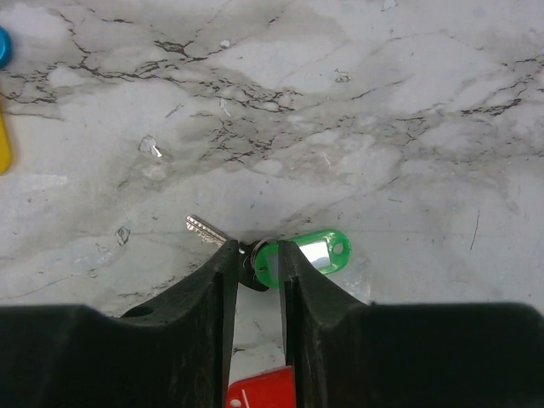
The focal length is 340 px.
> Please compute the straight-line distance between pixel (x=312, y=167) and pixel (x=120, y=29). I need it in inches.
4.4 inches.
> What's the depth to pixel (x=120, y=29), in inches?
6.0 inches.
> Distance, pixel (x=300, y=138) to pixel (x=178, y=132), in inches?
2.3 inches.
